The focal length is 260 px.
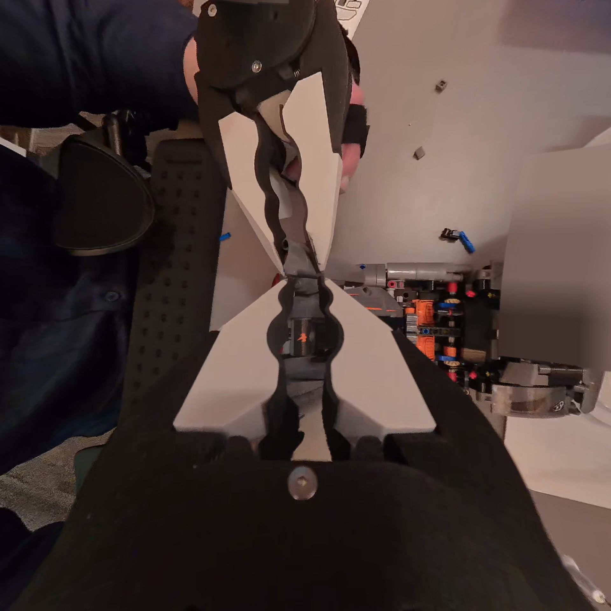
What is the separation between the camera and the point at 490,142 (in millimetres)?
255

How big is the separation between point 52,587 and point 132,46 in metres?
0.400

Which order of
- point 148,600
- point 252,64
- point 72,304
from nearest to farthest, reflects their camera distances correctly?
point 148,600
point 252,64
point 72,304

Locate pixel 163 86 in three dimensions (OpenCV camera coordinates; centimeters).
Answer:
(-15.2, -23.3, 27.3)

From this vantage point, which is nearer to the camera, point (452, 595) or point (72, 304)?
point (452, 595)

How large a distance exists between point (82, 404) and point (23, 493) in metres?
1.784

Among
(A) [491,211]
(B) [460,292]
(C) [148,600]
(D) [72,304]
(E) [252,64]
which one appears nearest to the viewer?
(C) [148,600]

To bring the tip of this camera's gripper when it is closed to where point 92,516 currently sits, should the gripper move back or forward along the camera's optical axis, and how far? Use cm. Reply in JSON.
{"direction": "back", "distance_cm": 10.4}

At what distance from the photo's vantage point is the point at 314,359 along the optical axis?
15.7 centimetres

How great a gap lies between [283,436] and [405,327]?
0.169m

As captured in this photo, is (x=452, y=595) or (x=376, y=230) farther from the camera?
(x=376, y=230)

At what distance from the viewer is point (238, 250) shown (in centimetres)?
31.1

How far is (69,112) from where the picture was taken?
31.5cm

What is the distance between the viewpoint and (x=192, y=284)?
0.300 meters

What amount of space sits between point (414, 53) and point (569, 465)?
0.431 m

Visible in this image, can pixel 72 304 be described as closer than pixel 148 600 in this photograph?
No

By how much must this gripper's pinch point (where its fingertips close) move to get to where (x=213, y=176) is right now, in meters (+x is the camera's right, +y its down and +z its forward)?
(-0.109, -0.137, 0.148)

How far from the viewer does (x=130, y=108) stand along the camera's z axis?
31.7cm

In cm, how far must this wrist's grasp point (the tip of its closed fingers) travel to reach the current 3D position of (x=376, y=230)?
16.0

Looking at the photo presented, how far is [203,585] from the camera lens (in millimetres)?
38

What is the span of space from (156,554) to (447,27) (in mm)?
434

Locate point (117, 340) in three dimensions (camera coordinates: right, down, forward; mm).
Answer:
(-233, 44, 319)

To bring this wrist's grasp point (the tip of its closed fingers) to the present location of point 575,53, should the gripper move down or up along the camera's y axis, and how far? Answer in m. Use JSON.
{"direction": "up", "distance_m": 0.222}

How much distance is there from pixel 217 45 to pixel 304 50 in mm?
52

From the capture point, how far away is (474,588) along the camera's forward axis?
0.038 metres

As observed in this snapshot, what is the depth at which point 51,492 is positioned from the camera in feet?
4.246

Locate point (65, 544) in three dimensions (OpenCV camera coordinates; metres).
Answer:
(-0.042, 0.042, 0.045)
